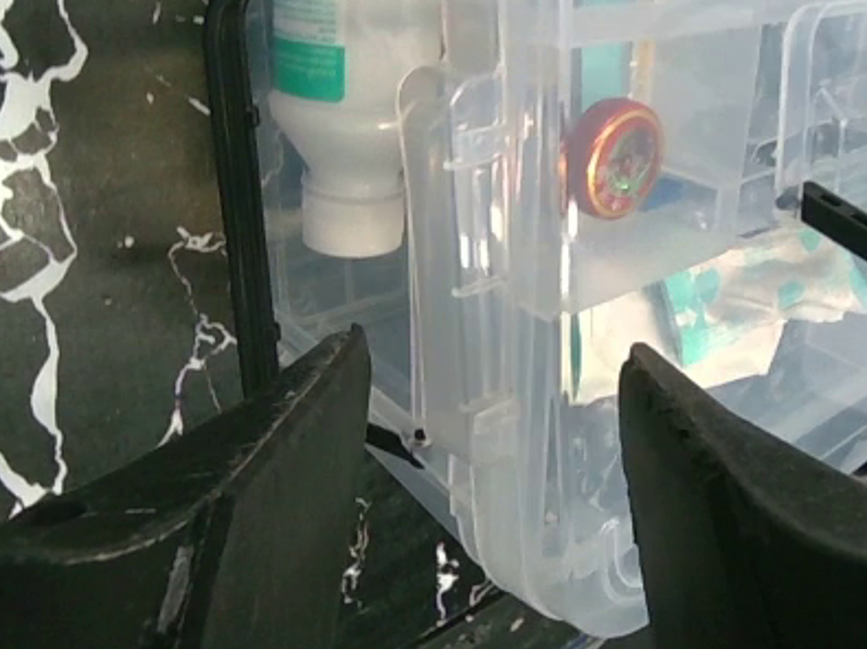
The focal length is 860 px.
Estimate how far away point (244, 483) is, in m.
0.083
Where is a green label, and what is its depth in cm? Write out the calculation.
Pixel: (308, 71)
Edges: (304, 98), (312, 42)
Span in the image = sqrt((312 - 304)**2 + (98 - 42)**2) = 57 px
True span ~ 1.4 cm
Distance = focal length * true span / span in the image = 860 * 1.4 / 57 = 21.1 cm
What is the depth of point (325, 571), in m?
0.113
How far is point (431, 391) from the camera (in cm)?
15.7
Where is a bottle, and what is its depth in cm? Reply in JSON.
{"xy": [352, 33], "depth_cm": 20.7}
